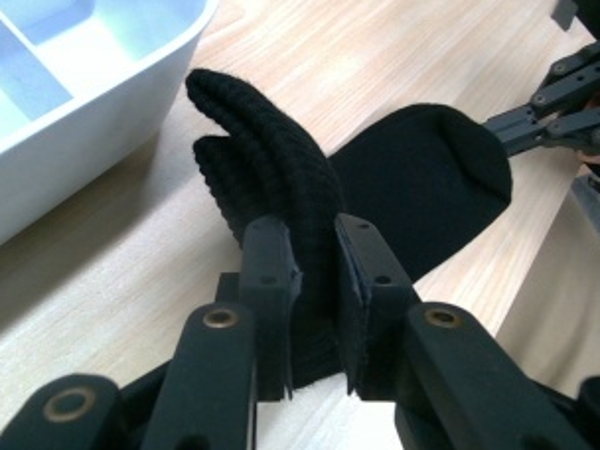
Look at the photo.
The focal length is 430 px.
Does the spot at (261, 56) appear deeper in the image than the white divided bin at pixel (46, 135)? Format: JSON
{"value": true}
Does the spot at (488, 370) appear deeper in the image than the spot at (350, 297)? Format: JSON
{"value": false}
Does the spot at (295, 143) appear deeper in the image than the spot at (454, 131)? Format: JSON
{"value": false}
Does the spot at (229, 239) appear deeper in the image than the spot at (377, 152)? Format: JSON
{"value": false}
